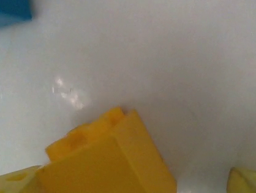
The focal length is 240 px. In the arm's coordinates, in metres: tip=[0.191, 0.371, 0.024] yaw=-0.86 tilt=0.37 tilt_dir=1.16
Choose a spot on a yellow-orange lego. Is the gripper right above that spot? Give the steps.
Yellow-orange lego: at (111, 185)
Spot straight below the gripper: (140, 178)
Error right in the image ≈ -0.006 m
Error up in the image ≈ 0.007 m, ignoring height (the point only appears below the landing spot because of the viewpoint)
Image right, in the arm's axes = (cos(yaw), sin(yaw)) = (cos(-0.86), sin(-0.86)) = (0.652, -0.758)
Image up, in the arm's axes = (-sin(yaw), cos(yaw)) = (0.758, 0.652)
Move = error right × image right + error up × image up = -0.006 × (0.652, -0.758) + 0.007 × (0.758, 0.652) = (0.001, 0.009) m
Target = tip + move = (0.191, 0.371) + (0.001, 0.009) = (0.192, 0.380) m
Distance to move = √(0.001² + 0.009²) = 0.009 m
Lined up (within 0.02 m)? 0.009 < 0.02, so yes
